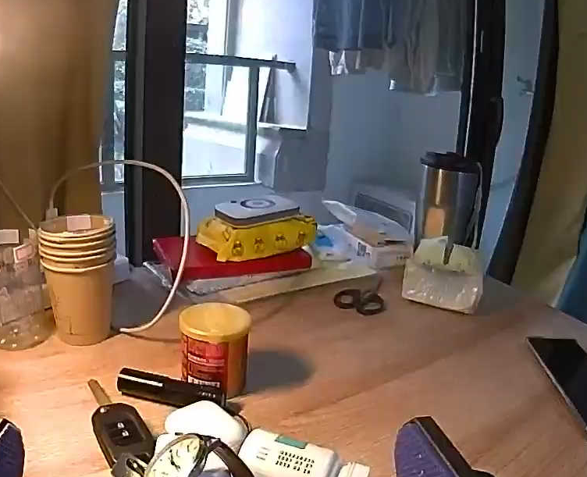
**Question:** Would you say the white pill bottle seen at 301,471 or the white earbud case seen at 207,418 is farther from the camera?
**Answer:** The white earbud case

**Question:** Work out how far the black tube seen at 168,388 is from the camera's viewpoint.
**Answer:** 34.8 cm

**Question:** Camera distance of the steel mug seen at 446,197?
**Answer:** 65.1 cm

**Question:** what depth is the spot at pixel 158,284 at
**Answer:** 57.5 cm

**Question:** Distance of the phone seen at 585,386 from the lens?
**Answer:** 39.8 cm

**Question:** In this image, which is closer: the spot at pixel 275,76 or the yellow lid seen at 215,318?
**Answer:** The yellow lid seen at 215,318

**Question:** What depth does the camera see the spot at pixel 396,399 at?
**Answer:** 39.0 cm

